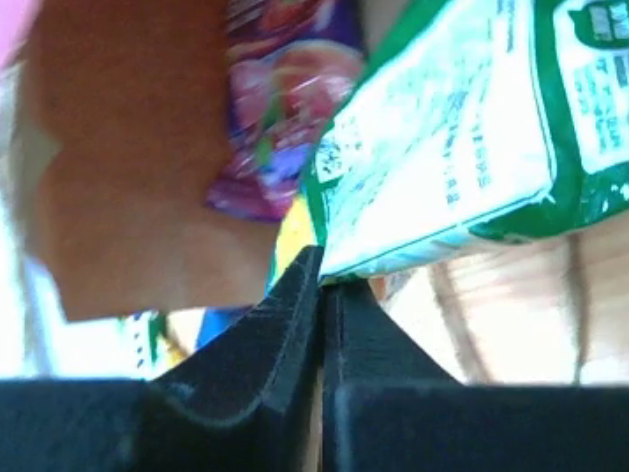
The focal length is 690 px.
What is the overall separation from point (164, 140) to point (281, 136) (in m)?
0.100

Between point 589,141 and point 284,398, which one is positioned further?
point 589,141

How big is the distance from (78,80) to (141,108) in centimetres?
3.5

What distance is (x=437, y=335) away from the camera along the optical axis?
0.247m

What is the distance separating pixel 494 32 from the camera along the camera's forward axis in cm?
11.3

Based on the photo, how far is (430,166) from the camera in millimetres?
113

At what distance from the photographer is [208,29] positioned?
406 millimetres

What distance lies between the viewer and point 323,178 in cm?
13.6

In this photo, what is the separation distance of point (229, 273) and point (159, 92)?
0.109m

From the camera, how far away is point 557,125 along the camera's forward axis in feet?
0.322

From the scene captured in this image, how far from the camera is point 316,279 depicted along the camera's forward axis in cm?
12.3

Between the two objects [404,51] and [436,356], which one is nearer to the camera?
[404,51]

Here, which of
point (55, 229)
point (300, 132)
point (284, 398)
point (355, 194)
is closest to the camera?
point (284, 398)

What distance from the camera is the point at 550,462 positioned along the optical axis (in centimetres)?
3.1

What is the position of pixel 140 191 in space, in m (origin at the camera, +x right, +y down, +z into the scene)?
(-0.086, -0.023, 0.347)

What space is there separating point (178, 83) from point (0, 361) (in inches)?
23.30

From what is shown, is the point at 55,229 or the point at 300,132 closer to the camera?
the point at 300,132

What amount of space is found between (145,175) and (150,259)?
45mm

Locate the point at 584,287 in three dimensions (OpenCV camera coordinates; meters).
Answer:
(0.072, 0.014, 0.181)

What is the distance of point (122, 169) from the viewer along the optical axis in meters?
0.348

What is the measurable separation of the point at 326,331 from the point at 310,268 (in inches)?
1.19

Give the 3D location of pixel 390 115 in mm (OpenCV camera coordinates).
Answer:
(14, -23, 127)

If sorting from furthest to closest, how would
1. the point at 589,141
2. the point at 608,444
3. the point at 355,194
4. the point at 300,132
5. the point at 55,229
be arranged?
the point at 55,229
the point at 300,132
the point at 355,194
the point at 589,141
the point at 608,444
